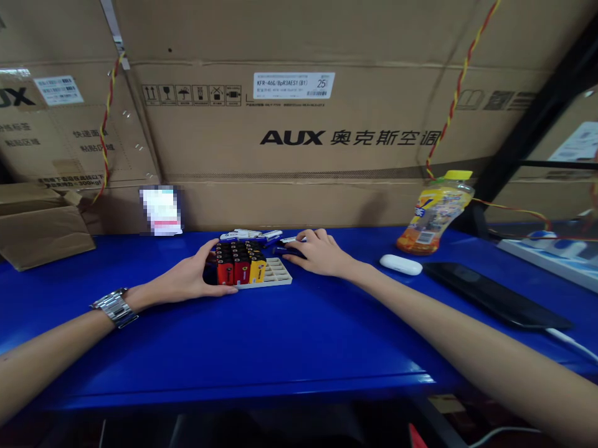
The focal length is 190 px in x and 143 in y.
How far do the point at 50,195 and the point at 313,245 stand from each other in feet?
1.83

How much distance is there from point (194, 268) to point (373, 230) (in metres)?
0.50

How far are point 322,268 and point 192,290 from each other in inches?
8.20

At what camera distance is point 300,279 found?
0.33m

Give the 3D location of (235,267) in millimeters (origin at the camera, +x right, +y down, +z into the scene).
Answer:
(-93, 87, 272)

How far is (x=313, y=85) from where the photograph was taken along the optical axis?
1.218 feet

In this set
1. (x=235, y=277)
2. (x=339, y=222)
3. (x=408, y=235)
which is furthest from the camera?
(x=339, y=222)

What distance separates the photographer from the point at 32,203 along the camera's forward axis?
250 mm

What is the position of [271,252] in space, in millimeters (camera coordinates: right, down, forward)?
(-58, 79, 410)

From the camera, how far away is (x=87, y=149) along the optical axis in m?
0.28

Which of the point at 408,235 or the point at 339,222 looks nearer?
the point at 408,235

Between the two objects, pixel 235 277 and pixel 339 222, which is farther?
pixel 339 222

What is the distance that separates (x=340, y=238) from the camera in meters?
0.53

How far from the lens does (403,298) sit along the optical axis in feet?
0.97

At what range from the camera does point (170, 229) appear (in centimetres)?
41.4

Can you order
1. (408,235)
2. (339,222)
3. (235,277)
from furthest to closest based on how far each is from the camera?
1. (339,222)
2. (408,235)
3. (235,277)

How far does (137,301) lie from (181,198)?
319 millimetres

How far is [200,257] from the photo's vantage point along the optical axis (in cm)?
27.2

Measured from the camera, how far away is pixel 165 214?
405 millimetres

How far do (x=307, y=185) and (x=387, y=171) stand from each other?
18.6 cm

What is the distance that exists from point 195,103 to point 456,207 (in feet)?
1.77

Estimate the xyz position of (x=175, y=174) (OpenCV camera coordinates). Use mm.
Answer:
(-281, -153, 386)
